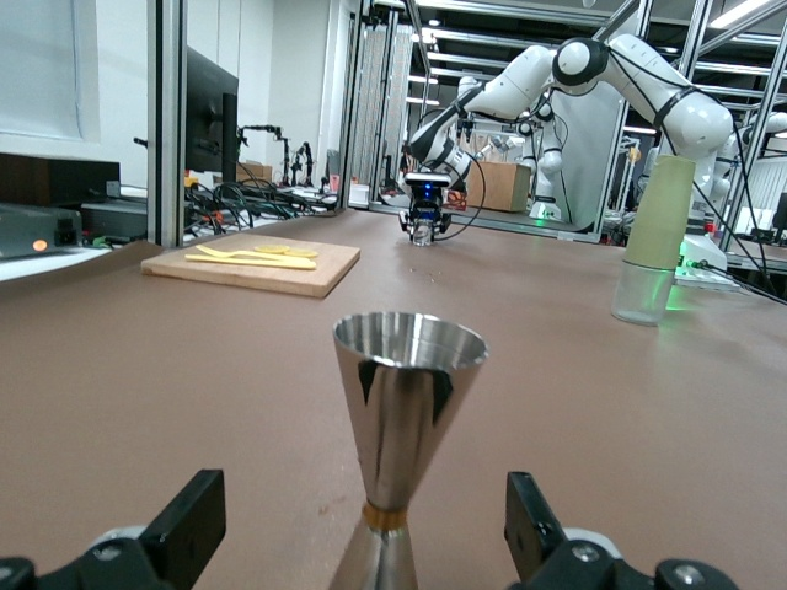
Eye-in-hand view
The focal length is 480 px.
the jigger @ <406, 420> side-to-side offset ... Right by 1.3cm
